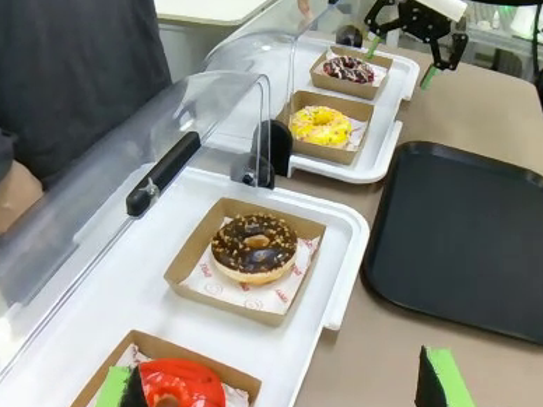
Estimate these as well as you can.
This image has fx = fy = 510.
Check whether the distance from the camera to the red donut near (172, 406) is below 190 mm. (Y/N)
N.
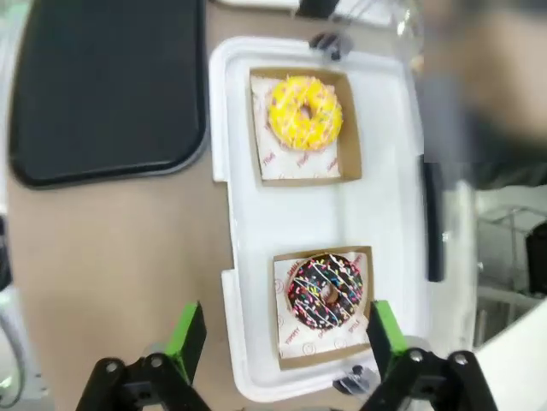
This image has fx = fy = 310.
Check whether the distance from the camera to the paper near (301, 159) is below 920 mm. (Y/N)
Y.
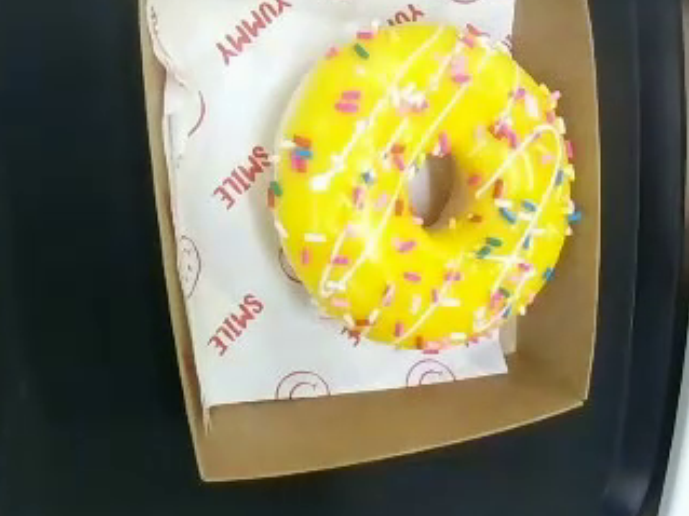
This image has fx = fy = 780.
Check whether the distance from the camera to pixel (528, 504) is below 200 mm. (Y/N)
N.
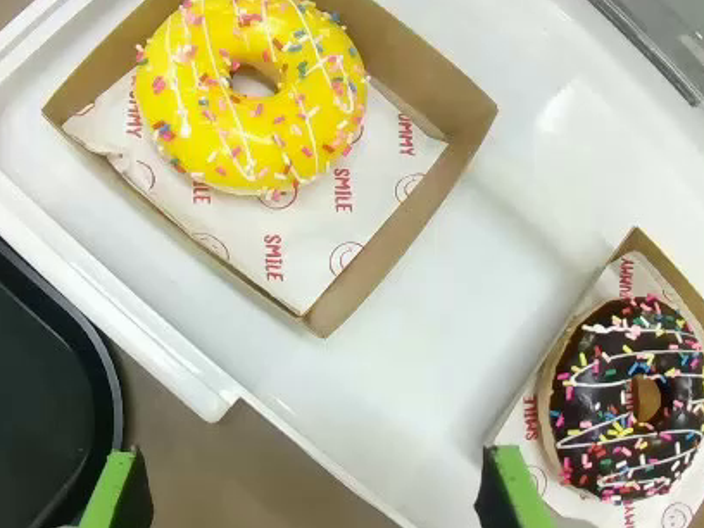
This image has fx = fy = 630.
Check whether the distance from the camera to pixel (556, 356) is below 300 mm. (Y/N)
Y.
